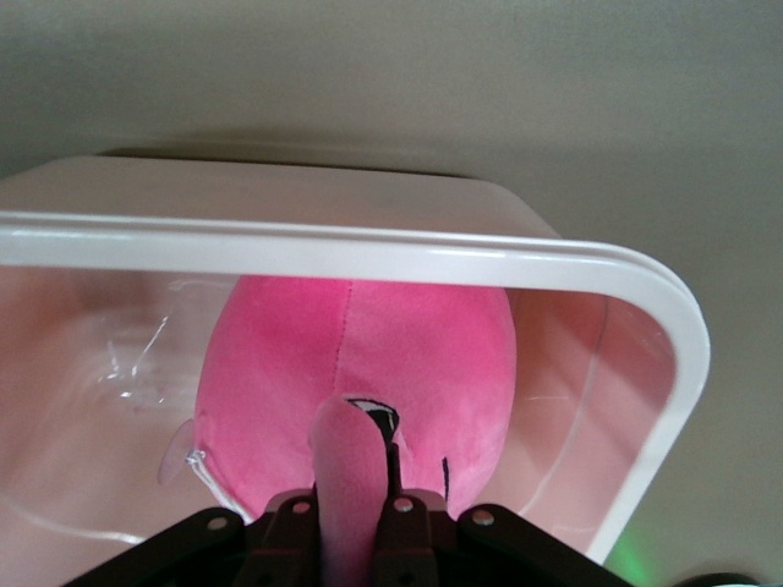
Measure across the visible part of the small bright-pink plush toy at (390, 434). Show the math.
True size ≈ 12.7 cm
Endpoints: (193, 424), (502, 441)
Size in the image = √((502 − 193)² + (441 − 424)²) = 309 px
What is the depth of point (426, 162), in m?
0.264
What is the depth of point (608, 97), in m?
0.251
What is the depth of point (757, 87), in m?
0.252
